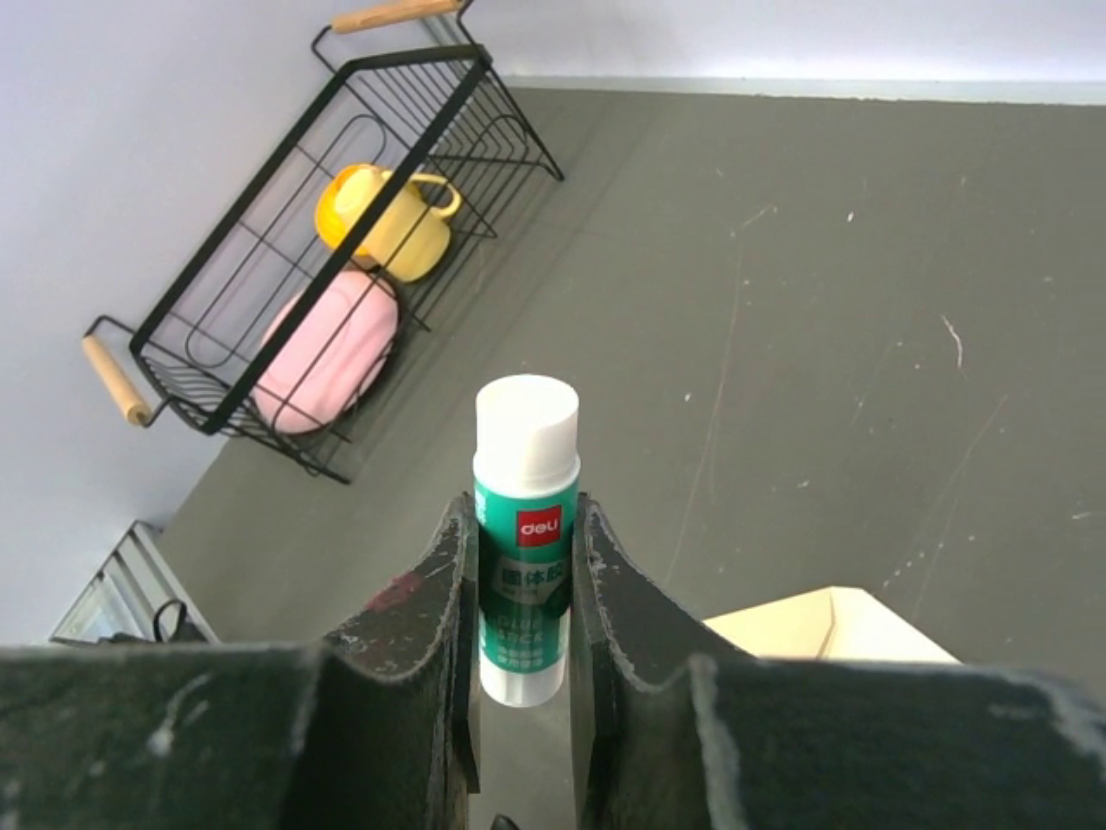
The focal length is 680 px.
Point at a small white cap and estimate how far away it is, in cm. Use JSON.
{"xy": [524, 410], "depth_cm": 11.3}
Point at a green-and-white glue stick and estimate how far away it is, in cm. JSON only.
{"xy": [524, 462], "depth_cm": 11.4}
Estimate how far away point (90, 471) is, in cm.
78.0
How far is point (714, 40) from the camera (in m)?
0.650
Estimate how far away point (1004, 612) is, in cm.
35.5
